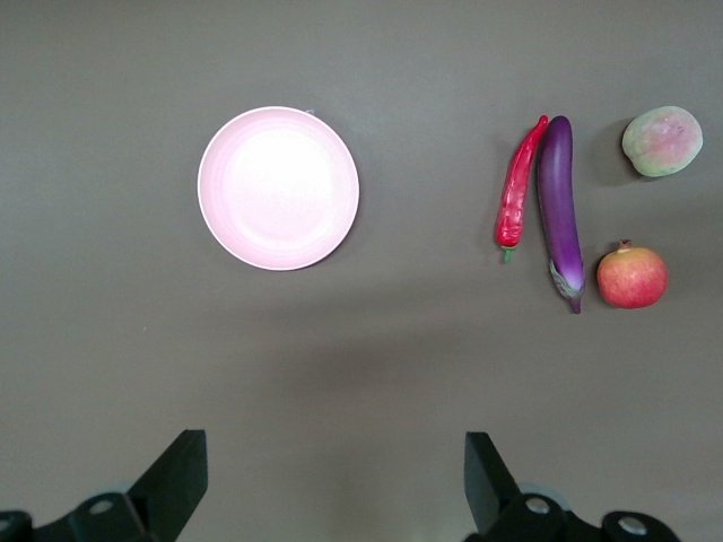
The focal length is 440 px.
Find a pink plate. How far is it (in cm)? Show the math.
Location: (277, 172)
Edge pixels: (278, 107), (278, 270)
Span in pixels = 270 - 107 = 163 px
Physical span ~ 19.7 cm
Depth = focal length * physical span / span in pixels = 440 * 19.7 / 163 = 53.2 cm
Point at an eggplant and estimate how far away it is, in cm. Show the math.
Location: (556, 146)
Edge pixels: (551, 120), (566, 299)
Span in pixels = sqrt((566 - 551)**2 + (299 - 120)**2) = 180 px
Physical span ~ 22.4 cm
Depth = focal length * physical span / span in pixels = 440 * 22.4 / 180 = 54.8 cm
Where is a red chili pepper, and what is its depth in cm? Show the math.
Location: (508, 230)
Edge pixels: (503, 249), (531, 129)
Span in pixels = sqrt((531 - 503)**2 + (249 - 129)**2) = 123 px
Physical span ~ 14.8 cm
Depth = focal length * physical span / span in pixels = 440 * 14.8 / 123 = 52.9 cm
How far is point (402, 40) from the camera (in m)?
0.527
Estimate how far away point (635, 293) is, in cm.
52.0
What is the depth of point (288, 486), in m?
0.629
